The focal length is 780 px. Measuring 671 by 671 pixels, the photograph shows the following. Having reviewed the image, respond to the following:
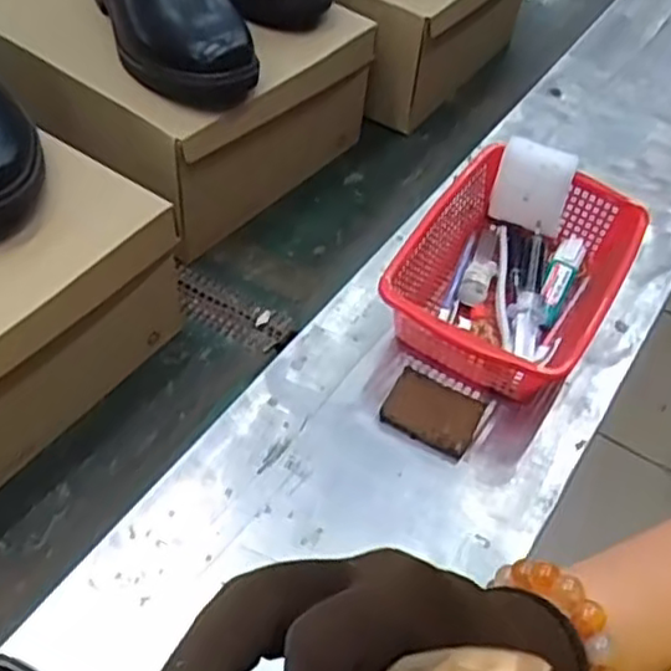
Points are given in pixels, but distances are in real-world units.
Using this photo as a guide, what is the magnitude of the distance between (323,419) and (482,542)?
138 millimetres

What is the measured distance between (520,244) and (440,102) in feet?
0.89

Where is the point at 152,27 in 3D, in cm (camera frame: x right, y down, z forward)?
(-14.5, -24.4, 61.7)

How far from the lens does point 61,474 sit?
54.2 centimetres

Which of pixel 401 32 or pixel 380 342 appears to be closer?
pixel 380 342

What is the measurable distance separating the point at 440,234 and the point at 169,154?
0.740ft

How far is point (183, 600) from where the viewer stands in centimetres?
47.8

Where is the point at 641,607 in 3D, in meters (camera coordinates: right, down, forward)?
(0.116, 0.103, 0.301)

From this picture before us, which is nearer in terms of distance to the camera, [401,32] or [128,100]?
[128,100]

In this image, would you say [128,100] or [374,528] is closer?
[374,528]

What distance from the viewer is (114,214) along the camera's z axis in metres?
0.55

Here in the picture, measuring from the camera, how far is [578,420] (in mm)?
591

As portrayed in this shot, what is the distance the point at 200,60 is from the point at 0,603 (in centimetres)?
40.3

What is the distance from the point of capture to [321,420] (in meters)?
0.57

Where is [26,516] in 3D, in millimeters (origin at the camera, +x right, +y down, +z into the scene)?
(-206, 121, 520)

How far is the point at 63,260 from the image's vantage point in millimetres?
534

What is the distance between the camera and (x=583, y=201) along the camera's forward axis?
0.67 meters

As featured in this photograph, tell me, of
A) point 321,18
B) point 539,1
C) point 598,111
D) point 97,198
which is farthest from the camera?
point 539,1

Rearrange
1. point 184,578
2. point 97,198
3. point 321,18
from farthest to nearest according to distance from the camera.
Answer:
point 321,18 > point 97,198 > point 184,578

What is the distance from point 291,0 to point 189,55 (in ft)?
0.45

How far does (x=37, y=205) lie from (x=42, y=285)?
0.177 ft

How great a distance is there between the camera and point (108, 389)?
596 millimetres

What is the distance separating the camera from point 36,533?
0.51 metres
